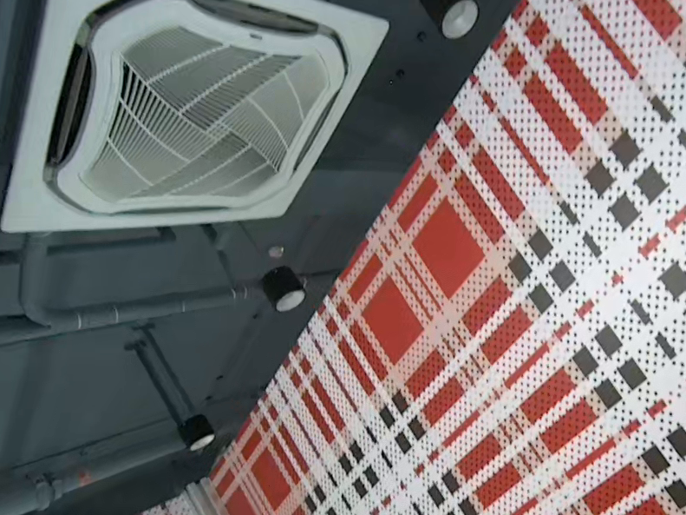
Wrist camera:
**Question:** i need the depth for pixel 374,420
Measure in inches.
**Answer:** Roughly 27.9in.

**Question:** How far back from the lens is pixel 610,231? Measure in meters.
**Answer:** Roughly 0.449m.

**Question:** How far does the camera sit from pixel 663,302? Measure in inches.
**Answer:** Roughly 16.4in.

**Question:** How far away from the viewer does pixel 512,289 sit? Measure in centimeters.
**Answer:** Roughly 53.2cm.

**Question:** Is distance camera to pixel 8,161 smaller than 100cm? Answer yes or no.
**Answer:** No.

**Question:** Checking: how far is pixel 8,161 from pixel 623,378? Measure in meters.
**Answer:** Roughly 2.029m.

